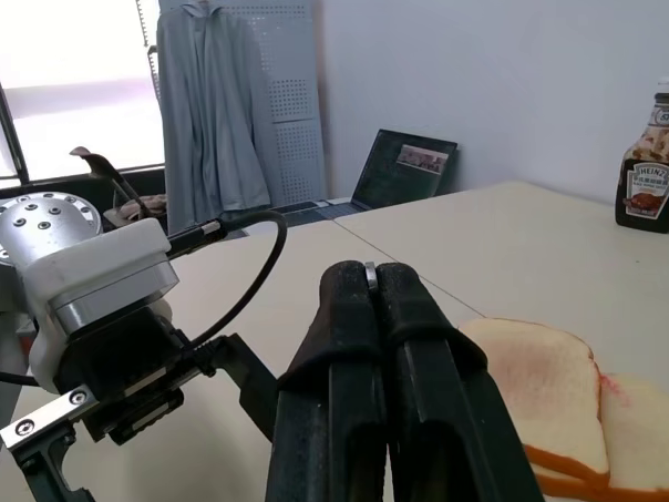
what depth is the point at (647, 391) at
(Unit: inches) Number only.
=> 12.4
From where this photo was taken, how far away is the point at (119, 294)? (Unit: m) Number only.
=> 0.170
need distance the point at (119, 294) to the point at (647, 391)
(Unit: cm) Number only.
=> 35.3
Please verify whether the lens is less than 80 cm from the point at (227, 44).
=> No
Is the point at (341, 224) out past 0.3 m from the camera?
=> Yes
